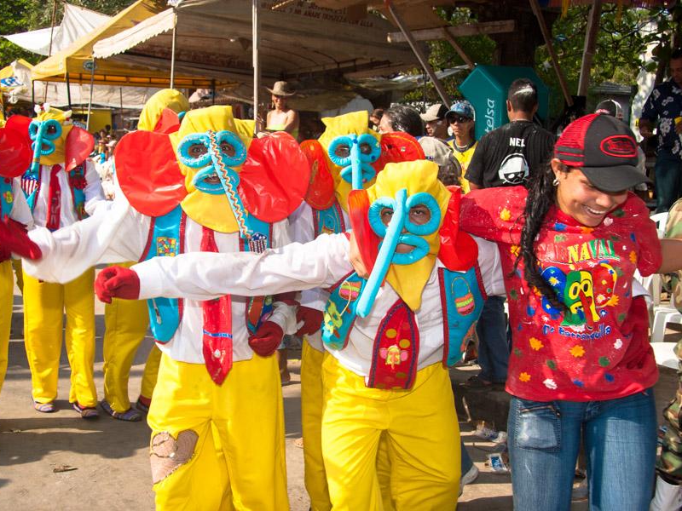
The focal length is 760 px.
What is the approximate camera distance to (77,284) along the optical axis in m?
5.29

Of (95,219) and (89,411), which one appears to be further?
(89,411)

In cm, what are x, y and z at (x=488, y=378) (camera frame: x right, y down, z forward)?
(99, 83, 512)

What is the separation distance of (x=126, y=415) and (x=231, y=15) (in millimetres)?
3490

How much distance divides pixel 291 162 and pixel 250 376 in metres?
0.94

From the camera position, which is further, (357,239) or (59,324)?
(59,324)

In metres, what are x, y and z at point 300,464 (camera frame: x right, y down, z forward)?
(-0.25, 1.27, 4.61)

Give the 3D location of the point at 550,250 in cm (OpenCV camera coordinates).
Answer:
(70, -2, 256)

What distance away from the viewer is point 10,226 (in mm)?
2690

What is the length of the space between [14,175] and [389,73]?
559 centimetres

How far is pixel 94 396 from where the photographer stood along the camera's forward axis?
5331mm

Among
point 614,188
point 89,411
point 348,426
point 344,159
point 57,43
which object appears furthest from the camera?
point 57,43

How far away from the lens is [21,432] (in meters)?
5.07

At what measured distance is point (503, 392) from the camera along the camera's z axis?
16.5ft

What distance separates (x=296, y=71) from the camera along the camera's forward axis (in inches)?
394

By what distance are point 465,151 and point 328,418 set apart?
3323 millimetres

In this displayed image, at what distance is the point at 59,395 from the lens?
19.1ft

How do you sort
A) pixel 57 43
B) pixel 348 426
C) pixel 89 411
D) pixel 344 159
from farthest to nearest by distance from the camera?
pixel 57 43 → pixel 89 411 → pixel 344 159 → pixel 348 426

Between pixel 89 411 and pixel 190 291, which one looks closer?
pixel 190 291

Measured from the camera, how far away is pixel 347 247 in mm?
2864

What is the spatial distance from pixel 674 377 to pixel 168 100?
410cm

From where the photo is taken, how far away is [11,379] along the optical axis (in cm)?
620

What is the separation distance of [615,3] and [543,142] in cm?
244
